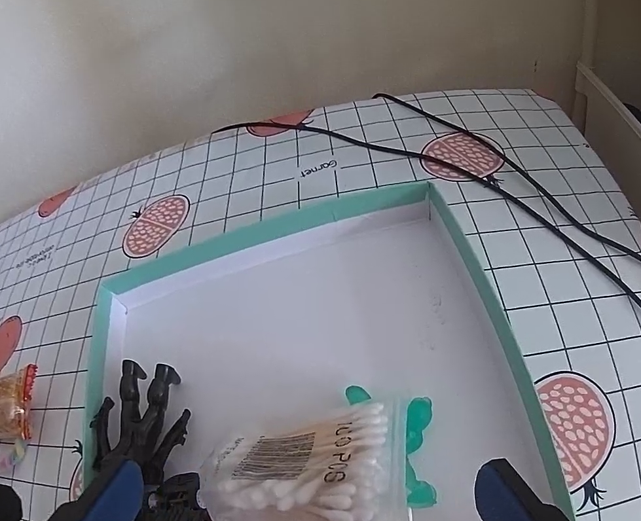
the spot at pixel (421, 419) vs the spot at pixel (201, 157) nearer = the spot at pixel (421, 419)
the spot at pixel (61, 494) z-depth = 7.5in
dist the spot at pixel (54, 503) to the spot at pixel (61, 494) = 0.4in
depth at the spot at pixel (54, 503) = 7.4in
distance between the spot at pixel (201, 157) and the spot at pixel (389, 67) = 9.1in
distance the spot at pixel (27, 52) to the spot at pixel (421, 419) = 22.0in
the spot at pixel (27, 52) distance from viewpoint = 13.9in
